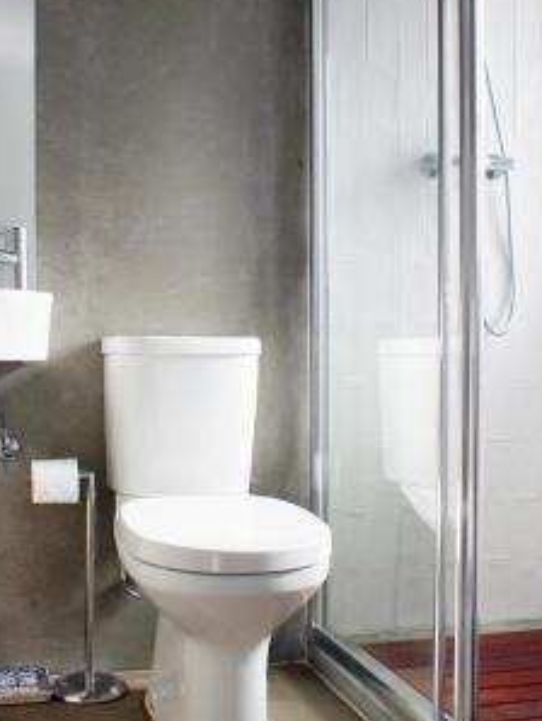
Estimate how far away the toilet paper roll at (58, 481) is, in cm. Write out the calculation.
Endpoints: (30, 481), (80, 481)
Physical size ≈ 11.2 cm
Size in pixels = 80 − 30 = 50 px
Focal length ≈ 1020 px
Depth = focal length × physical size ÷ size in pixels = 1020 × 11.2 ÷ 50 = 228.5 cm
